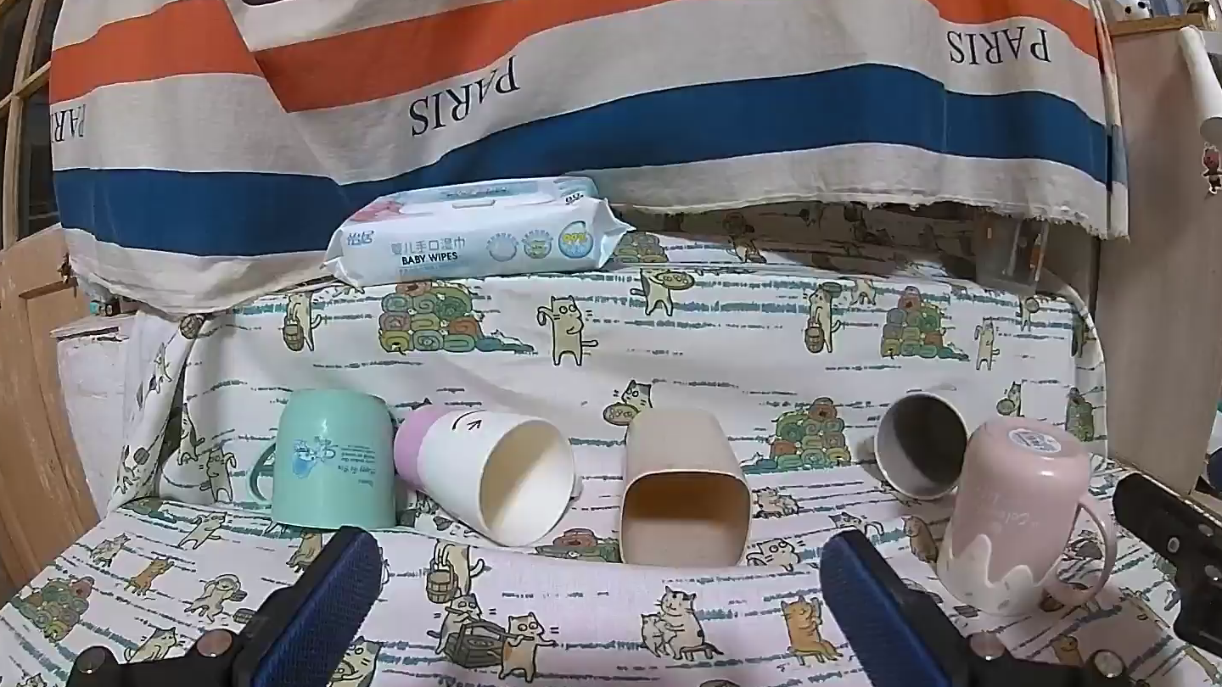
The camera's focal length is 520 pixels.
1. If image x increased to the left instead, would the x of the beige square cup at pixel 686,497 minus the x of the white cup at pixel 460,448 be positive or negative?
negative
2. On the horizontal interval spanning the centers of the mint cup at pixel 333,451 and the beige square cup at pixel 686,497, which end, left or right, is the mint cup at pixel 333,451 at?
left
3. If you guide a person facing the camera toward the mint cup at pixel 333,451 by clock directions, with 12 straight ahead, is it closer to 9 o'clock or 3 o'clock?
3 o'clock
